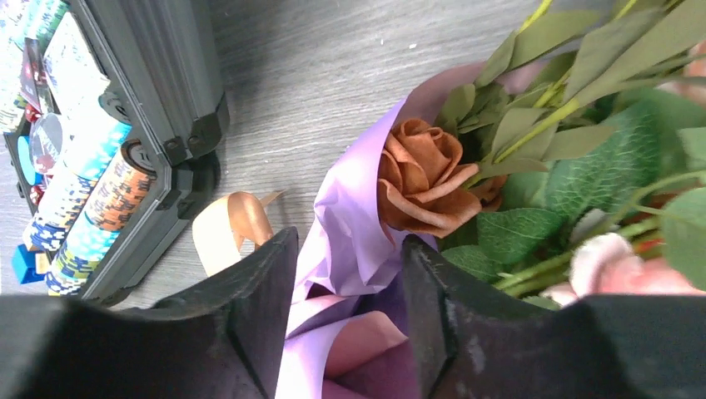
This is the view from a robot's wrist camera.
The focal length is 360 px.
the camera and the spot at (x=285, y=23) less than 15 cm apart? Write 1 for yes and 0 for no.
0

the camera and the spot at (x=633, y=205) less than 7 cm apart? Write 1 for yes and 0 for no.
0

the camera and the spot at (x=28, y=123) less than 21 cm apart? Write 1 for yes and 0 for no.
0

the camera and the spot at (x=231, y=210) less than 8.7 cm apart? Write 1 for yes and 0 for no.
0

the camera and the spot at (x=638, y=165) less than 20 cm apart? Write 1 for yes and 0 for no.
1

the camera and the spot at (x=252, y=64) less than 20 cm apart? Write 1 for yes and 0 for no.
0

